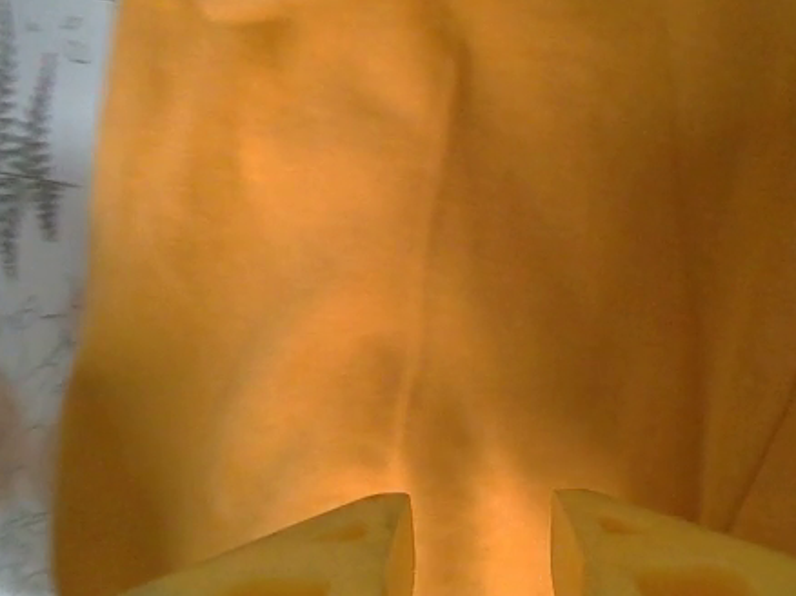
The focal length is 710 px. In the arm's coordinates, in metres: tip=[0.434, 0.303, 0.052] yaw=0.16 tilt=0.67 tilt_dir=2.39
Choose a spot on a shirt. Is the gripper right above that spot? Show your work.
Shirt: pixel (506, 182)
Spot straight below the gripper: (553, 479)
Gap right in the image ≈ -0.007 m
Gap up in the image ≈ 0.051 m
Image right, in the arm's axes = (cos(yaw), sin(yaw)) = (cos(0.16), sin(0.16)) = (0.987, 0.159)
Image up, in the arm's axes = (-sin(yaw), cos(yaw)) = (-0.159, 0.987)
Move = gap right × image right + gap up × image up = -0.007 × (0.987, 0.159) + 0.051 × (-0.159, 0.987) = (-0.015, 0.049) m
New position = tip + move = (0.434, 0.303) + (-0.015, 0.049) = (0.419, 0.352) m
Length of the move = √((-0.015)² + 0.049²) = 0.051 m
Lined up (within 0.02 m)? 0.051 ≥ 0.02, so no
